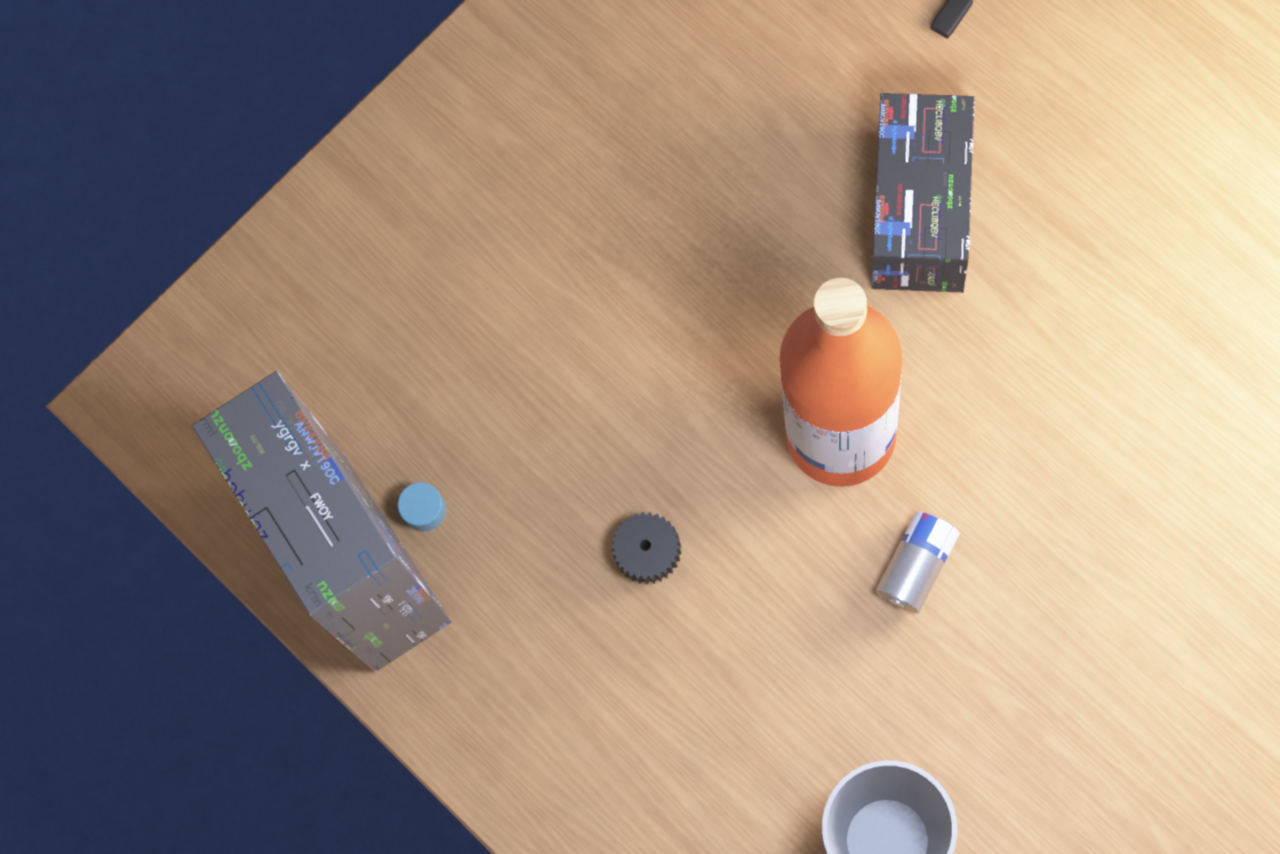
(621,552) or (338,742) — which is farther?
(338,742)

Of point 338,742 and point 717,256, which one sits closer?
point 717,256

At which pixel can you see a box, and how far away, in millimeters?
(923,192), 1689 millimeters

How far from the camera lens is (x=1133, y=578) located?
168.6 centimetres

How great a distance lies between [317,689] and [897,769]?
103.6 cm

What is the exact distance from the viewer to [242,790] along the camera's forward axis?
8.133 ft

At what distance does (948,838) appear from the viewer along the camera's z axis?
157.5 centimetres

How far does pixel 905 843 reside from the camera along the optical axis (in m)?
1.65

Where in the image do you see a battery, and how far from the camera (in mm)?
[917,562], 1667 mm

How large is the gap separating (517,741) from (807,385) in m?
0.34

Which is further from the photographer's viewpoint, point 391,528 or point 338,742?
point 338,742

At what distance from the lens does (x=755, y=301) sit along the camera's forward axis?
1757 millimetres

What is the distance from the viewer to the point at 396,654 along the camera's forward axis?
66.99 inches

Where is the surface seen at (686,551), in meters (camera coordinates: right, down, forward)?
(0.032, 0.085, 1.715)

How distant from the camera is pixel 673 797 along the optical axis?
1674 millimetres

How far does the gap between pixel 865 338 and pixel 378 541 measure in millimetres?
317

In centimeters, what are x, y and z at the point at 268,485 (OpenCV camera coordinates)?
(-22.6, 3.6, 152.1)

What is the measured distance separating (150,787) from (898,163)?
116.4 centimetres

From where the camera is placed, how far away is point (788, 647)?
1.69 meters
